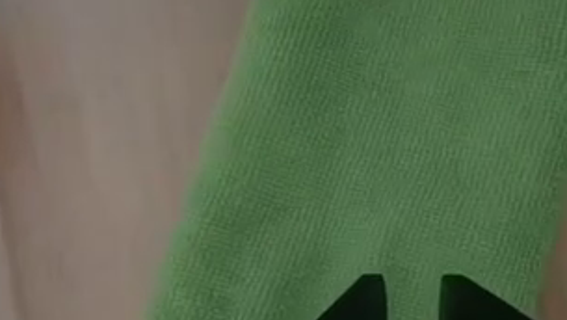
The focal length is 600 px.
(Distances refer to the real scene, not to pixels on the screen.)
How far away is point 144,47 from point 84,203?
6.3 centimetres

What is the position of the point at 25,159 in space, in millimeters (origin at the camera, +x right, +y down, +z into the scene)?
(-99, 0, 251)

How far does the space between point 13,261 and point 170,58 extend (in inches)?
3.89

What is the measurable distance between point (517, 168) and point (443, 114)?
0.028 m

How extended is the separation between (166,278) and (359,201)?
6.5 cm

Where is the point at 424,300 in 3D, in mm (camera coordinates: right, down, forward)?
(42, 42, 173)

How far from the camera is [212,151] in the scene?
0.653 ft

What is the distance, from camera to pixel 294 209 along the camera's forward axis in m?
0.191

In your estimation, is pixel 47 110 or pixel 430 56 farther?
pixel 47 110

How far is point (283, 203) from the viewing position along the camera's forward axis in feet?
0.628

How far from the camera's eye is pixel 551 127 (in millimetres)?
171

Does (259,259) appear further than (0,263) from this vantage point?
No

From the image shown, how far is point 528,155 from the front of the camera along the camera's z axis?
17.2 centimetres

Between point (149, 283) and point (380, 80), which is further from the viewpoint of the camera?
point (149, 283)

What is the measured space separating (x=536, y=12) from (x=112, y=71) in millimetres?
156

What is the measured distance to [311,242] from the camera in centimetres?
18.9

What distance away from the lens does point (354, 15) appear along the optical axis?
19.6cm

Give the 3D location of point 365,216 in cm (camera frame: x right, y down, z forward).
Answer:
(2.6, 1.8, 18.6)

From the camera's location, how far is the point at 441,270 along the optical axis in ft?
0.571

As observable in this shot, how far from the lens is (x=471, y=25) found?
185 millimetres

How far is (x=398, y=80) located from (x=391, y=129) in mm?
16
